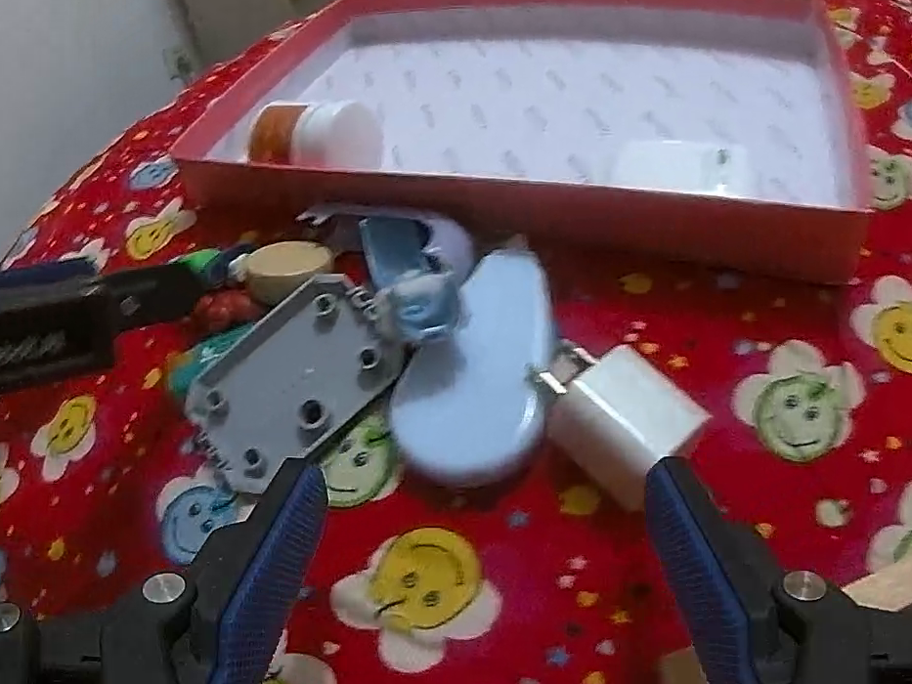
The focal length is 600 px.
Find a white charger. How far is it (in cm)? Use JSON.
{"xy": [625, 413], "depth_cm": 13.3}
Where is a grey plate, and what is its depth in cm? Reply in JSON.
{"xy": [293, 388], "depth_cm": 17.3}
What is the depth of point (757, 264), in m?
0.176
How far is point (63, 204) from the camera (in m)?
0.308
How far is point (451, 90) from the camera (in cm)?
28.7
